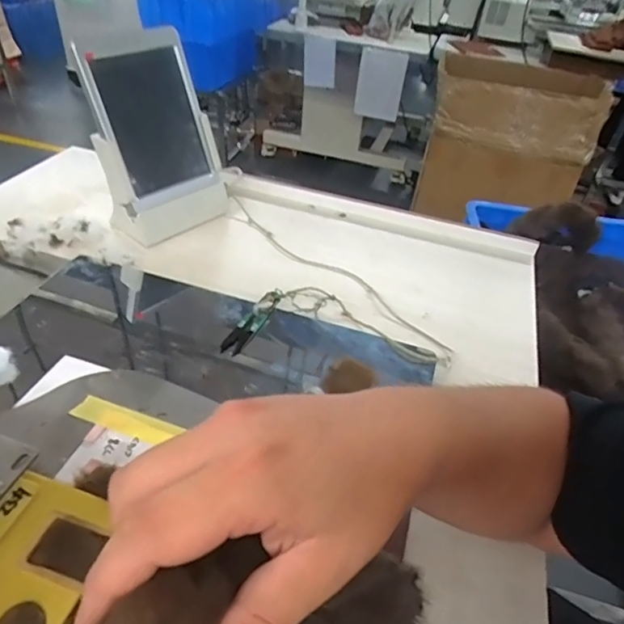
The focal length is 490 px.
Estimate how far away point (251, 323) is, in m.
0.551
